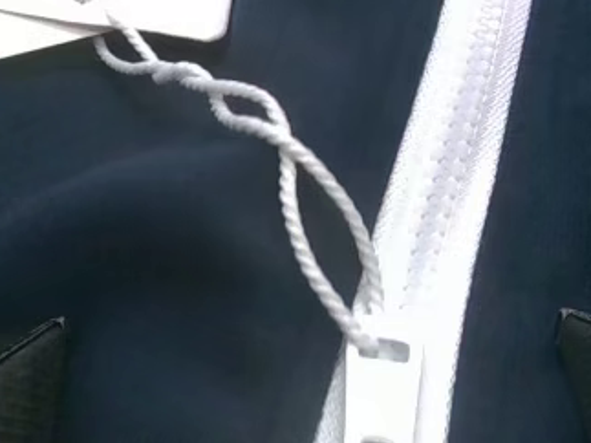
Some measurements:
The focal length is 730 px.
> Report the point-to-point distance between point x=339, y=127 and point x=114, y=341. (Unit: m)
Looks like 0.046 metres.
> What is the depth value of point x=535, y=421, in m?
About 0.098 metres.
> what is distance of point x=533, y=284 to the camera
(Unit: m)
Roughly 0.106 metres.
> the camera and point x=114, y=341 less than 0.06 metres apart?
No.
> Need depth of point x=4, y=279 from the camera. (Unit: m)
I'd say 0.093 metres.
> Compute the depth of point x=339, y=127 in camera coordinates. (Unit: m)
It's roughly 0.111 metres from the lens.
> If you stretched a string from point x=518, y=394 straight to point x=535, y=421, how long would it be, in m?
~0.004 metres
